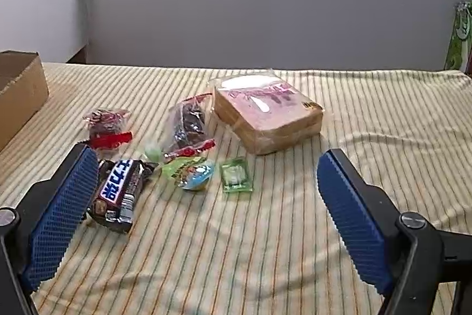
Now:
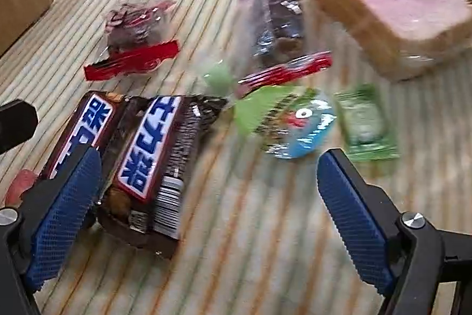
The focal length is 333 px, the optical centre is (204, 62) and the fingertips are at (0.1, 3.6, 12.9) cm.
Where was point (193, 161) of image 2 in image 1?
[139, 191]
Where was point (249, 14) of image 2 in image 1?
[173, 119]
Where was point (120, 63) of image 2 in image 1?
[97, 143]
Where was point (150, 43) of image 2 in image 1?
[116, 133]
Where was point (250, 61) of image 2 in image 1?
[172, 145]
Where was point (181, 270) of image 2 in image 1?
[133, 241]
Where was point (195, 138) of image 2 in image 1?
[140, 181]
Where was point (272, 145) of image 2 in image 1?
[180, 182]
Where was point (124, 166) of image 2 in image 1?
[103, 189]
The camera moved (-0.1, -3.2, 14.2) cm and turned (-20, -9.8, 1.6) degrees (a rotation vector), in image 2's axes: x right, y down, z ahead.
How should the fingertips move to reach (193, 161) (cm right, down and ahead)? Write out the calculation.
Same point in image 1: (139, 191)
Lens distortion: too large to triangulate
Depth ≈ 14.2 cm
Right of the camera ≈ -0.5 cm
Down from the camera ≈ 4.4 cm
From the fingertips = (right, down, depth) - fingertips = (-0.5, 4.4, 14.2) - (0.1, 3.6, 12.9) = (-0.6, 0.8, 1.3) cm
Would the fingertips close on that exact spot? maybe
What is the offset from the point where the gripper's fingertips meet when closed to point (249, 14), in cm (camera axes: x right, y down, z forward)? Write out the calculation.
Same point in image 1: (173, 119)
Lens distortion: too large to triangulate
Depth ≈ 19.7 cm
Right of the camera = (x - centre x) × depth / focal length = (249 - 204) × 19.7 / 333 = 2.7 cm
Down from the camera = (y - centre y) × depth / focal length = (14 - 62) × 19.7 / 333 = -2.8 cm
From the fingertips = (right, down, depth) - fingertips = (2.7, -2.8, 19.7) - (0.1, 3.6, 12.9) = (2.6, -6.4, 6.8) cm
Would the fingertips close on that exact spot? no
